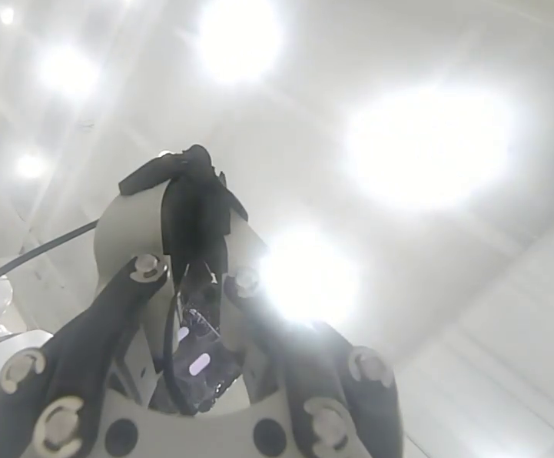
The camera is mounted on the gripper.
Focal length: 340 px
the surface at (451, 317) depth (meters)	5.05
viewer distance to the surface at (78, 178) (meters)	5.47
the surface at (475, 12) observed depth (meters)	4.79
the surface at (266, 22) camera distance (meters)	5.18
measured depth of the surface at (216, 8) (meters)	5.13
